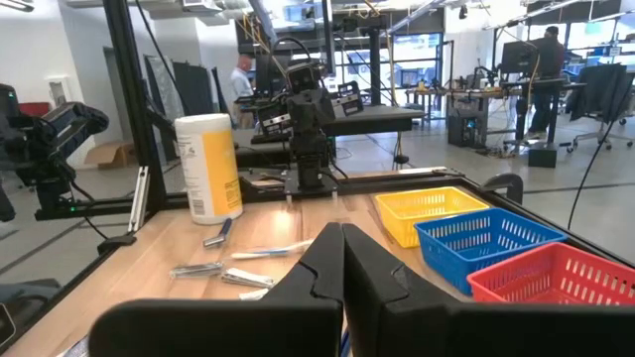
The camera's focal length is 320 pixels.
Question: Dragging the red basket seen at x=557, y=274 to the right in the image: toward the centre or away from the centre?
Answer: away from the centre

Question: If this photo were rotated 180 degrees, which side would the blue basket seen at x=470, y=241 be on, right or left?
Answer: left

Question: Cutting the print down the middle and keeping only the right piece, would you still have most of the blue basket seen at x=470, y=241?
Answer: yes

